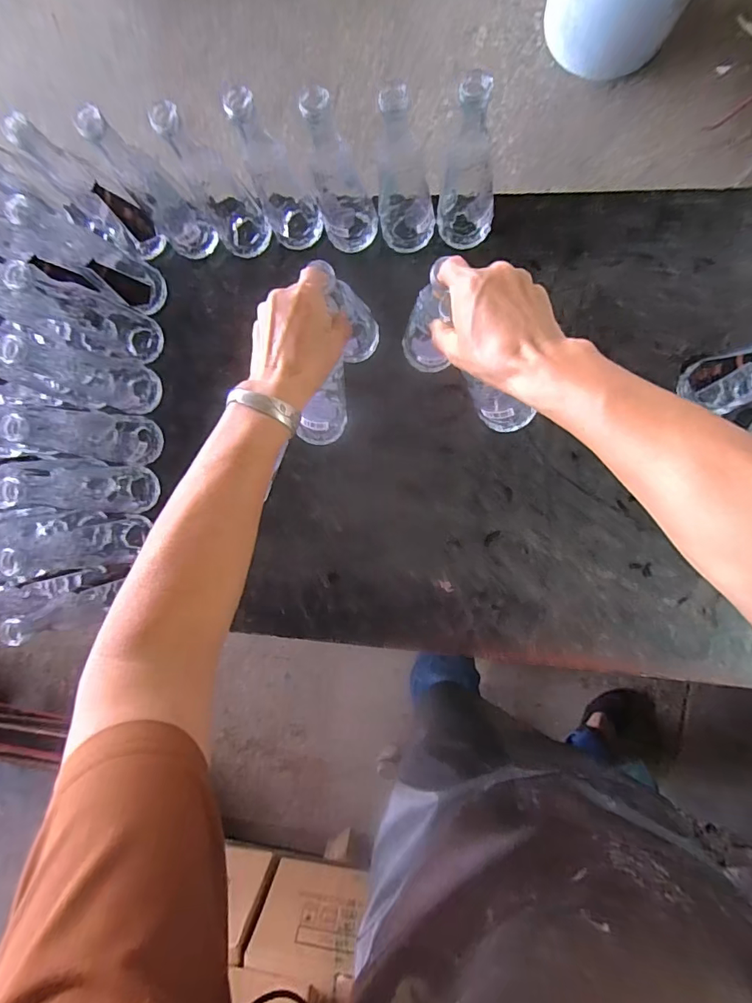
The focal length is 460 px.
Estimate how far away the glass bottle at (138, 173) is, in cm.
54.2
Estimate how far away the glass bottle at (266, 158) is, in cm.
52.4
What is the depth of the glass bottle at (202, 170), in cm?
53.5
